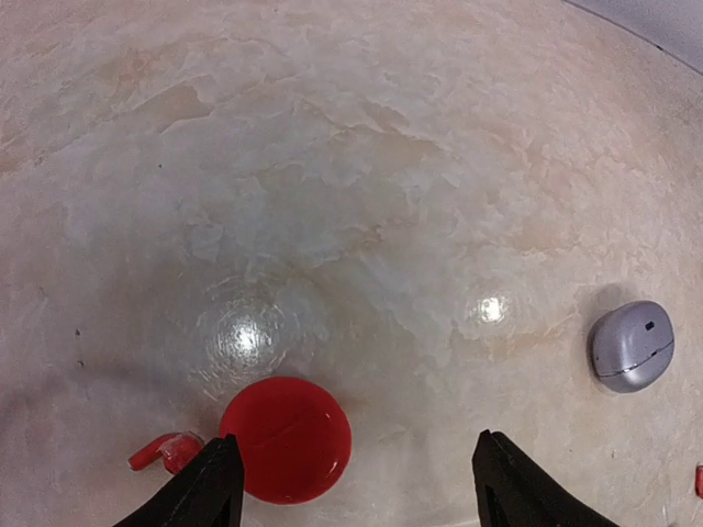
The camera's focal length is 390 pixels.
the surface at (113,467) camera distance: 12 cm
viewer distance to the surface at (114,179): 16 cm
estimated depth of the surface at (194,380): 14 cm
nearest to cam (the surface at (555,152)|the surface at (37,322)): the surface at (37,322)
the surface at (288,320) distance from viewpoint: 16 cm
